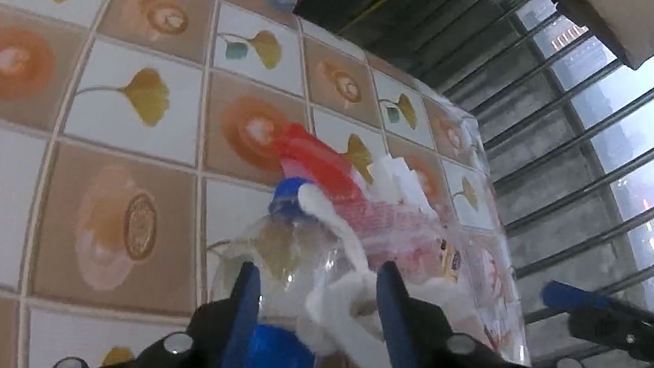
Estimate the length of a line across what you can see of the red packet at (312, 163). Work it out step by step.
True size ~ 8.3 cm
Edges: (275, 138), (364, 199)
Size in the image = sqrt((364 - 275)**2 + (199 - 138)**2) = 108 px
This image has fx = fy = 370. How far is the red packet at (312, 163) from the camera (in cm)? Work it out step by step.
Distance = focal length * true size / size in the image = 370 * 8.3 / 108 = 28.4 cm
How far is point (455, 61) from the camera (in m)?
1.425
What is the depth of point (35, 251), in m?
0.153
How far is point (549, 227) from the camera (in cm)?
102.2
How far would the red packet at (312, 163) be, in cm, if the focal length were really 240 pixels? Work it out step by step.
Distance = focal length * true size / size in the image = 240 * 8.3 / 108 = 18.4 cm
